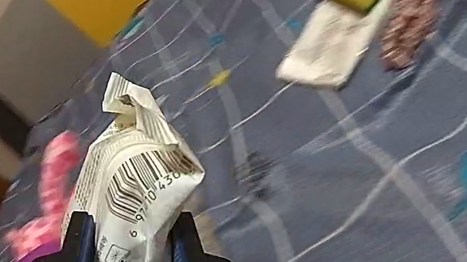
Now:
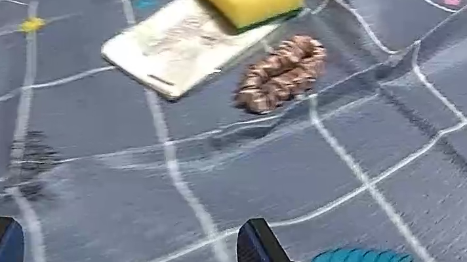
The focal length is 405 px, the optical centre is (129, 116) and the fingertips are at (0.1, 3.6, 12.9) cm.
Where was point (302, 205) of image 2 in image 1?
[453, 122]
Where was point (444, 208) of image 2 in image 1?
out of view
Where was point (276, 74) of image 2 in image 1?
[404, 31]
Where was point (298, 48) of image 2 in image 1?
[412, 1]
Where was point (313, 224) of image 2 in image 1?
[462, 132]
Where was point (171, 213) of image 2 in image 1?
[360, 168]
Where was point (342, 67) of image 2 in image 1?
out of view
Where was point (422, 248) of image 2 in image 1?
out of view
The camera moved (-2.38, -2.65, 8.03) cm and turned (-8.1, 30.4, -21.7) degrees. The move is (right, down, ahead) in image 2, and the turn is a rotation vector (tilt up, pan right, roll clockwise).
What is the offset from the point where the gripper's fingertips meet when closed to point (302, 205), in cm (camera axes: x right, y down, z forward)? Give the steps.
Match in image 1: (453, 122)
Lens distortion: too large to triangulate
Depth: about 21.5 cm
Right of the camera: about 10.0 cm
Down from the camera: about 5.2 cm
From the fingertips = (right, down, depth) - fingertips = (10.0, 5.2, 21.5) - (0.1, 3.6, 12.9) = (9.9, 1.6, 8.6) cm
Would closing now pinch that exact spot? no
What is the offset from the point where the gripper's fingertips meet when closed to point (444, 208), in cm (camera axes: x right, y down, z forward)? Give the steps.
Match in image 1: out of view, so can't triangulate
Depth: about 18.1 cm
Right of the camera: about 18.7 cm
Down from the camera: about 5.4 cm
From the fingertips = (right, down, depth) - fingertips = (18.7, 5.4, 18.1) - (0.1, 3.6, 12.9) = (18.6, 1.8, 5.2) cm
Would closing now pinch that exact spot? no
